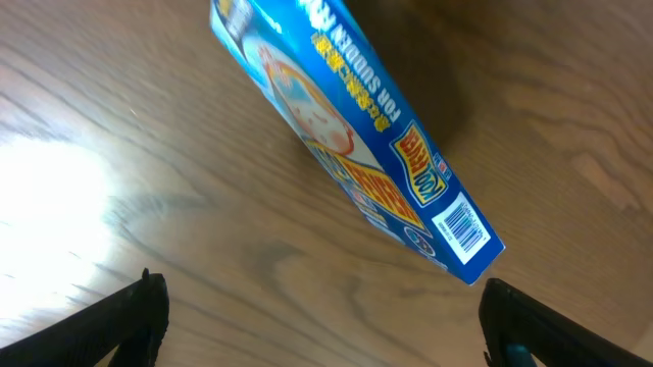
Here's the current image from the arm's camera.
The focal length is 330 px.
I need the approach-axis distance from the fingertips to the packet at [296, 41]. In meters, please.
0.045 m

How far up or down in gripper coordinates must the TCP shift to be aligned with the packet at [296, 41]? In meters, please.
up 0.068 m

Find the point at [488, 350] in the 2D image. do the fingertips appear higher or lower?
higher

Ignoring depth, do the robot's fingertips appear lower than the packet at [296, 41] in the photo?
yes

